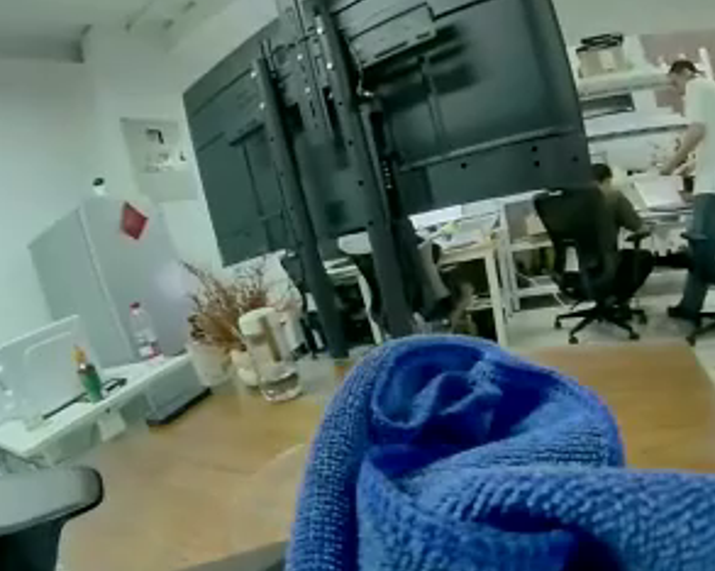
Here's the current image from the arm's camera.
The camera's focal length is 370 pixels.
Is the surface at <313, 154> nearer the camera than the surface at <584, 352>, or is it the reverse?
the surface at <584, 352>
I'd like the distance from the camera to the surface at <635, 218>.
2013 millimeters
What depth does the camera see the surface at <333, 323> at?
972 millimeters
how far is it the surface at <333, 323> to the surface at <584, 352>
629 millimeters
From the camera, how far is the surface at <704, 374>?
336 millimeters
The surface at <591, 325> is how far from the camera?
2358 millimeters
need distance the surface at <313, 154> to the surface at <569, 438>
1009 millimeters
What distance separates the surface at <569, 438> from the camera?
80 millimeters
